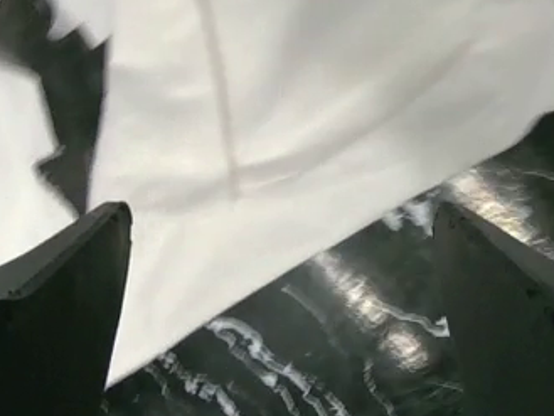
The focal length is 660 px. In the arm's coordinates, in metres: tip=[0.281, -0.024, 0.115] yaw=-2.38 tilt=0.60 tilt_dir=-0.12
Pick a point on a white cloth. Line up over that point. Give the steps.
White cloth: at (317, 61)
Where the gripper would land: (395, 83)
Error right in the picture ≈ -0.030 m
Error up in the picture ≈ 0.004 m
Picture right, in the arm's axes = (cos(yaw), sin(yaw)) = (cos(-2.38), sin(-2.38)) = (-0.724, -0.690)
Picture up, in the arm's axes = (-sin(yaw), cos(yaw)) = (0.690, -0.724)
Move = error right × picture right + error up × picture up = -0.030 × (-0.724, -0.690) + 0.004 × (0.690, -0.724) = (0.024, 0.018) m
Target = tip + move = (0.281, -0.024) + (0.024, 0.018) = (0.305, -0.006) m
Length of the move = √(0.024² + 0.018²) = 0.030 m
Already lined up (within 0.02 m)? 0.030 ≥ 0.02, so no
